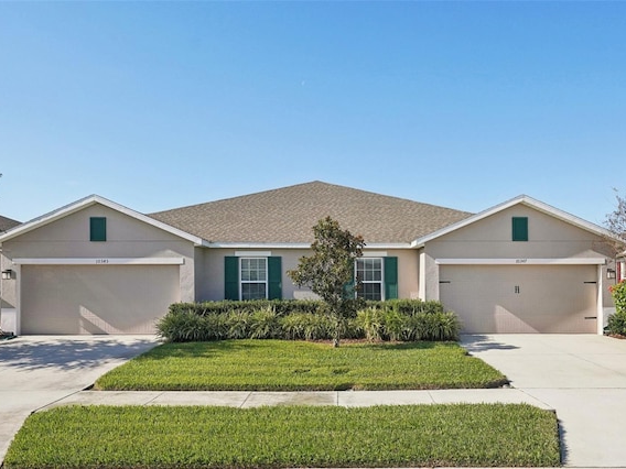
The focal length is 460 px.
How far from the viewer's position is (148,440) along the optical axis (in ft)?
17.7

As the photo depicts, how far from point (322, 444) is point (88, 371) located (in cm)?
632

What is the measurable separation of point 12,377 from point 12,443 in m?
4.30

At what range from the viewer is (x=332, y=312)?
11845 mm

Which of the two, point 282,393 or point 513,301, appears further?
point 513,301

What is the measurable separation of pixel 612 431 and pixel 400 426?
269 centimetres

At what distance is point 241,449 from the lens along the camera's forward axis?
5.11m

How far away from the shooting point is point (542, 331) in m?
14.6

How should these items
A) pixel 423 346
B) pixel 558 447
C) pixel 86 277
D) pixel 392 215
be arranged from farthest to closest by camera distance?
pixel 392 215 → pixel 86 277 → pixel 423 346 → pixel 558 447

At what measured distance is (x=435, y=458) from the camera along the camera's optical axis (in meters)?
4.94

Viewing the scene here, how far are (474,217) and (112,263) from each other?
11.3 meters

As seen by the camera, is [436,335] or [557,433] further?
[436,335]

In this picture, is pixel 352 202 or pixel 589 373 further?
pixel 352 202

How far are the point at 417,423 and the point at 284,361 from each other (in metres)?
4.42

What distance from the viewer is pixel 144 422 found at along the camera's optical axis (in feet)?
19.9

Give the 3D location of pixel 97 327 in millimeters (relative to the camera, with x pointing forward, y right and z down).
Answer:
(14422, -6705, 2901)

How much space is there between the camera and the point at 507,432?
5.60 metres

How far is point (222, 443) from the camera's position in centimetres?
531

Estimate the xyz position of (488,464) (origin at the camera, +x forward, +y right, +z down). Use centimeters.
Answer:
(491, 186, 243)

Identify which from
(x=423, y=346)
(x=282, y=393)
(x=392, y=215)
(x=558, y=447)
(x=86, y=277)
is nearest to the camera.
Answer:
(x=558, y=447)

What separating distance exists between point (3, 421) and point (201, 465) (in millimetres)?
3485

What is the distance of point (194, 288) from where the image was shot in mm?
14156

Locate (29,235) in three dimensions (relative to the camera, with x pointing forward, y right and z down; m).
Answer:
(14.36, -8.80, 0.02)
